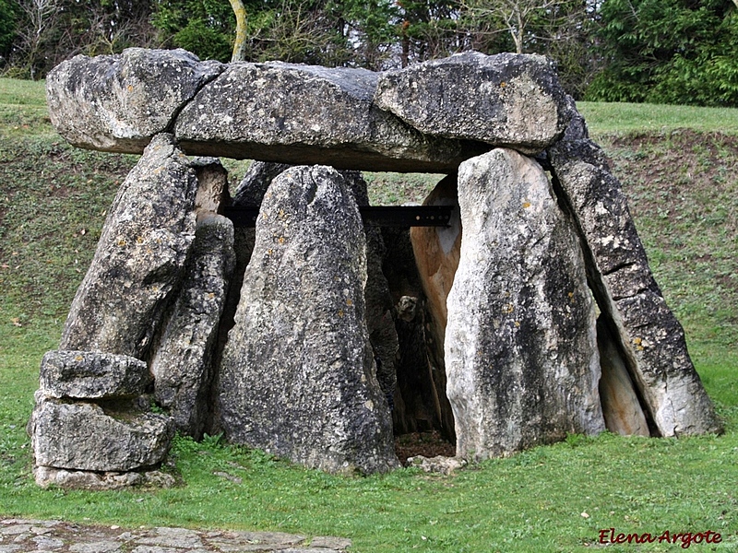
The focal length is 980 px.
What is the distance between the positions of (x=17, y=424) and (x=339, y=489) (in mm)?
4182

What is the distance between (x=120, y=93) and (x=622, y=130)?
51.4ft

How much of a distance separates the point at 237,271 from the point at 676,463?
20.9 ft

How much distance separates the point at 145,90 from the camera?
11.6 m

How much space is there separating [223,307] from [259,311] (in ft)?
2.25

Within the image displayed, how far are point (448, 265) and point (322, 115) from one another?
339 centimetres

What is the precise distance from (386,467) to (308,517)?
6.75ft

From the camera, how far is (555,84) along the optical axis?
444 inches

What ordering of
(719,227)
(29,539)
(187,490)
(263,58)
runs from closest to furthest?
1. (29,539)
2. (187,490)
3. (719,227)
4. (263,58)

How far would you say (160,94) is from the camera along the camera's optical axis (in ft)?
38.1

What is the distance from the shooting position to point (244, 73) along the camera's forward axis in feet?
37.9

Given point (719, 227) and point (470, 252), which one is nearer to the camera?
point (470, 252)

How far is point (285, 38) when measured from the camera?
1226 inches

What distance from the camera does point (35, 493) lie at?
9055 millimetres

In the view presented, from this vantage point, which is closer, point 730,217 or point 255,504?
point 255,504

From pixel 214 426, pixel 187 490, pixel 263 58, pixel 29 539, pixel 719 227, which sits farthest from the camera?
pixel 263 58

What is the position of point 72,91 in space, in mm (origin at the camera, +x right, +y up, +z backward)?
(-3640, 2270, -12070)

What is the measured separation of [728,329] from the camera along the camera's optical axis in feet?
59.7

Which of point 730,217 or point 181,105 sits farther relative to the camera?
point 730,217

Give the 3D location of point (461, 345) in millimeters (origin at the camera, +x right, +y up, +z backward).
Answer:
(1039, -770, -11016)

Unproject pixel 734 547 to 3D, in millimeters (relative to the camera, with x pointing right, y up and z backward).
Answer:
(2647, -1966, -7117)

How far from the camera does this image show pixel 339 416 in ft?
34.1

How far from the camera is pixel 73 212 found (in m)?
21.5
